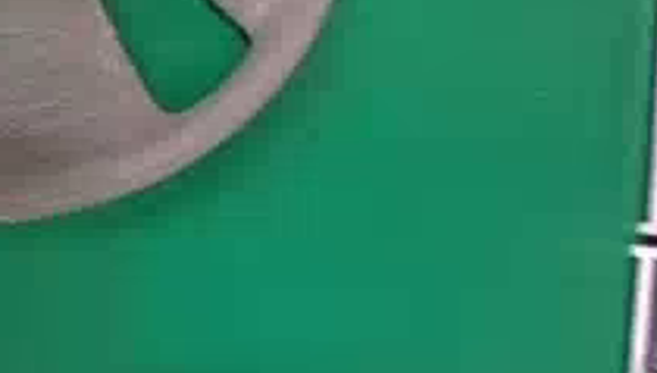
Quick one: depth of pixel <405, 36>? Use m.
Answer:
0.355 m
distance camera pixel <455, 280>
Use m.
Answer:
0.380 m
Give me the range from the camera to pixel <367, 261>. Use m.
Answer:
0.349 m
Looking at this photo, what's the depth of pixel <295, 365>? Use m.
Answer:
0.332 m
